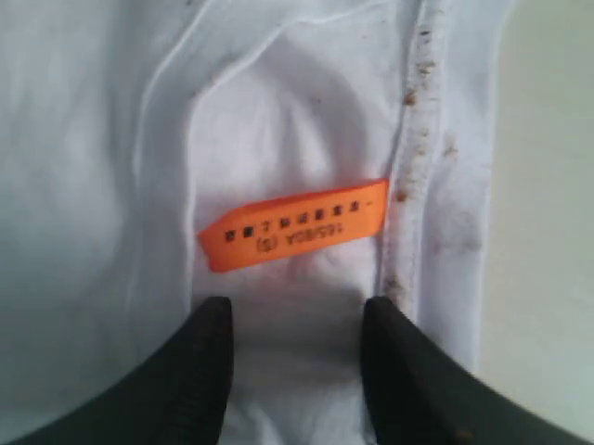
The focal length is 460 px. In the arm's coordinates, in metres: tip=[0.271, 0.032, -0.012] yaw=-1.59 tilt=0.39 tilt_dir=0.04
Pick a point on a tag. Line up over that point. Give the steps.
Tag: pixel (292, 224)
Going straight down, the gripper lands at: (301, 330)
Gap right in the picture: about -0.003 m
Gap up in the picture: about 0.028 m
Picture right, in the arm's axes = (cos(yaw), sin(yaw)) = (cos(-1.59), sin(-1.59)) = (-0.019, -1.000)
Picture up, in the arm's axes = (-sin(yaw), cos(yaw)) = (1.000, -0.019)
Move = gap right * picture right + gap up * picture up = -0.003 * (-0.019, -1.000) + 0.028 * (1.000, -0.019) = (0.028, 0.002) m
Goal = tip + move = (0.271, 0.032) + (0.028, 0.002) = (0.299, 0.034) m
Length of the move = sqrt(0.028^2 + 0.002^2) = 0.028 m
Lined up before moving (within 0.02 m)? 0.028 >= 0.02, so no
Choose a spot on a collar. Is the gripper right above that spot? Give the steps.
Collar: pixel (413, 167)
Going straight down, the gripper lands at: (301, 330)
Gap right in the picture: about 0.029 m
Gap up in the picture: about 0.044 m
Picture right, in the arm's axes = (cos(yaw), sin(yaw)) = (cos(-1.59), sin(-1.59)) = (-0.019, -1.000)
Picture up, in the arm's axes = (-sin(yaw), cos(yaw)) = (1.000, -0.019)
Move = gap right * picture right + gap up * picture up = 0.029 * (-0.019, -1.000) + 0.044 * (1.000, -0.019) = (0.043, -0.030) m
Goal = tip + move = (0.271, 0.032) + (0.043, -0.030) = (0.314, 0.002) m
Length of the move = sqrt(0.043^2 + (-0.030)^2) = 0.052 m
Lined up (within 0.02 m)? 0.052 >= 0.02, so no
